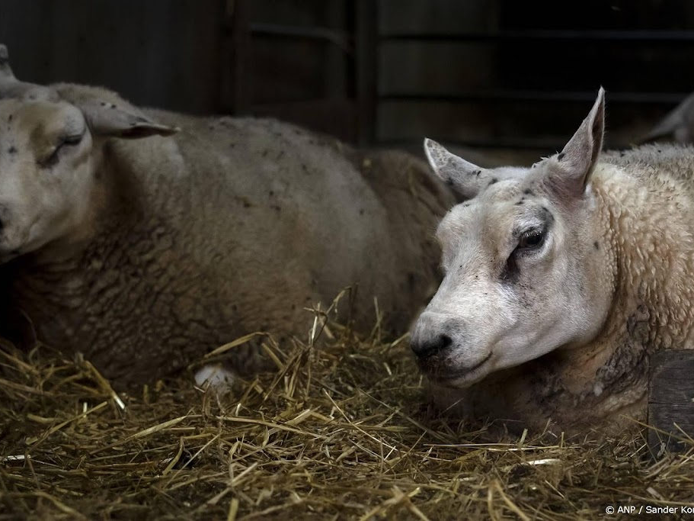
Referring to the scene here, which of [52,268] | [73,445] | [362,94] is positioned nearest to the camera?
[73,445]

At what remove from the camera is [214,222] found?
453 centimetres

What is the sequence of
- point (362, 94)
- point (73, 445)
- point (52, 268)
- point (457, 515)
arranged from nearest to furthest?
point (457, 515)
point (73, 445)
point (52, 268)
point (362, 94)

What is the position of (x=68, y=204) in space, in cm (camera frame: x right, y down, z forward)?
(-117, -23, 417)

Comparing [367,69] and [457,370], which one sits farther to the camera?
[367,69]

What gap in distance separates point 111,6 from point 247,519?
3556 mm

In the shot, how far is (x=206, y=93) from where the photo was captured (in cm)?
622

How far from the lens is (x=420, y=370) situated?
9.95 ft

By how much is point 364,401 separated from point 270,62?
4.22 meters

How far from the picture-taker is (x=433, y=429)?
132 inches

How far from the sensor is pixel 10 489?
2.85 m

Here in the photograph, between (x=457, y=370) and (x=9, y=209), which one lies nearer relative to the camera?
(x=457, y=370)

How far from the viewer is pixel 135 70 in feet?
18.2

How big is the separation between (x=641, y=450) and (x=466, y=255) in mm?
790

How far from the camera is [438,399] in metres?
3.46

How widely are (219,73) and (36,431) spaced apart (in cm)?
330

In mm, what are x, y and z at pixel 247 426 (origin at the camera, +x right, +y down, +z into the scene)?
(-335, 558, 3323)

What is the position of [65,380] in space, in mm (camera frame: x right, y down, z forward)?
(-1163, 494, 4070)

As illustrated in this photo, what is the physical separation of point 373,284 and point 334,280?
0.35 m

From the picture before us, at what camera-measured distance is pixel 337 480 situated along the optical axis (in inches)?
116

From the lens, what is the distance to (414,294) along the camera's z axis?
5.34 metres

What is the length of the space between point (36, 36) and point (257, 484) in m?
2.88
